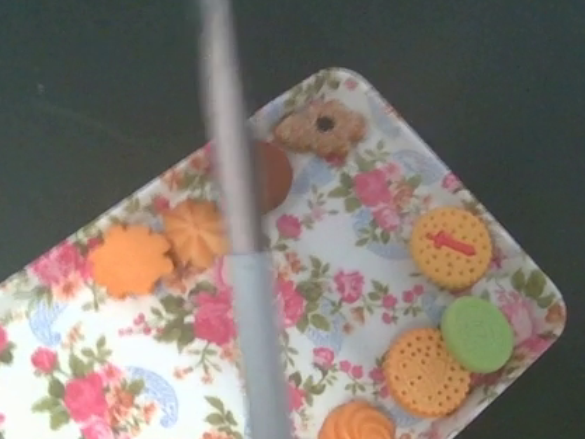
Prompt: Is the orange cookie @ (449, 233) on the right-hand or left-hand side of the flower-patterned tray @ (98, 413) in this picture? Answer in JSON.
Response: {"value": "right"}

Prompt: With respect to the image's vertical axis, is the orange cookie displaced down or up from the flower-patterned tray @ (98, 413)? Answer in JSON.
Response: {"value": "up"}

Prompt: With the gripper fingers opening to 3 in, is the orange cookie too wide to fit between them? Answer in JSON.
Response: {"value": false}

